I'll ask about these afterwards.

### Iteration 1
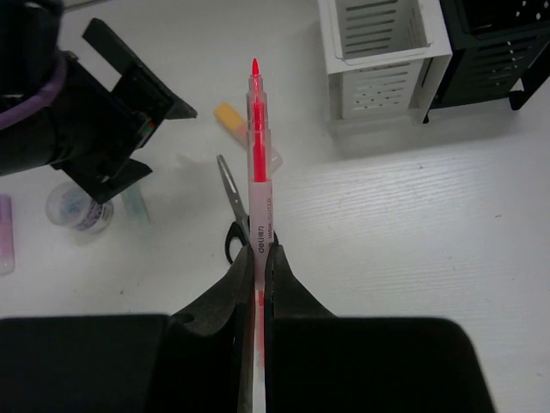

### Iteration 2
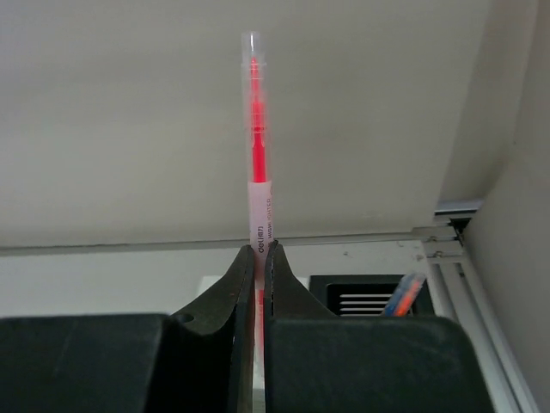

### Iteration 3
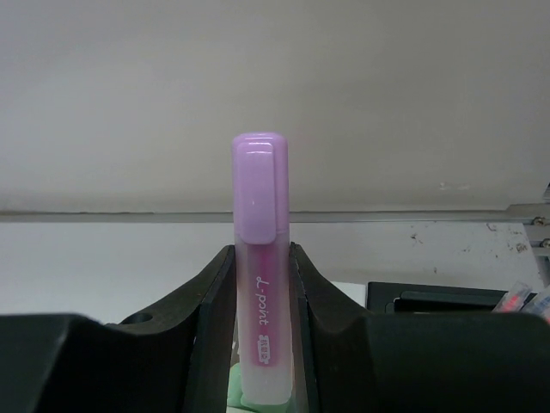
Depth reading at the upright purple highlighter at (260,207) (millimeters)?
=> 139 mm
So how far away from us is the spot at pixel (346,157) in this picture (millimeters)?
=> 368 mm
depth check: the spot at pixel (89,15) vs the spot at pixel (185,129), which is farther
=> the spot at pixel (185,129)
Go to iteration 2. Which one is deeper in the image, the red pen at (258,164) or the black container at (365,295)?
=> the black container
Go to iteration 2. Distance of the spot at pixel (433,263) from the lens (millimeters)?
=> 490 mm
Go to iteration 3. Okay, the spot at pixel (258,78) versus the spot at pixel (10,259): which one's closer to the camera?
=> the spot at pixel (258,78)
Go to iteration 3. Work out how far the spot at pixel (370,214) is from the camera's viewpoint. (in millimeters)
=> 421 mm
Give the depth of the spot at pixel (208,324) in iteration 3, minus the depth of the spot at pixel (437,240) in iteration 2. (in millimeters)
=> -440 mm
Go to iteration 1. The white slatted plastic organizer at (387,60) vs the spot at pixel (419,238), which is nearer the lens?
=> the white slatted plastic organizer at (387,60)
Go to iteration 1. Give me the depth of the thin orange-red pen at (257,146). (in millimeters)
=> 133 mm
